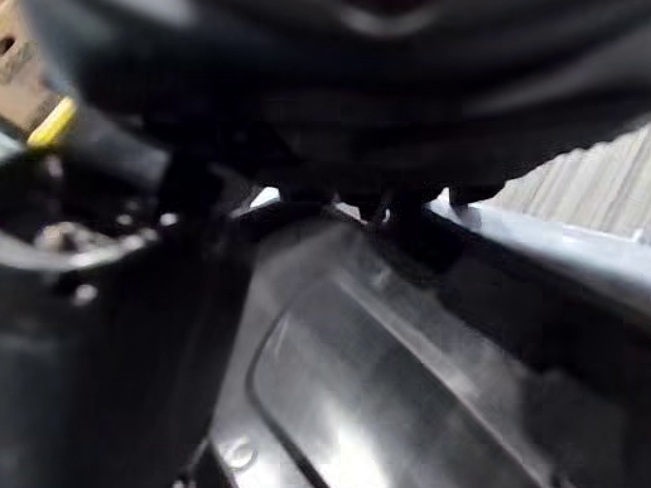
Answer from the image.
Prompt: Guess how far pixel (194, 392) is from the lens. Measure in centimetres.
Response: About 6.5 centimetres

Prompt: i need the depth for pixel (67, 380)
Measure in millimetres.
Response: About 47 millimetres

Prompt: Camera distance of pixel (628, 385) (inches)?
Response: About 4.3 inches

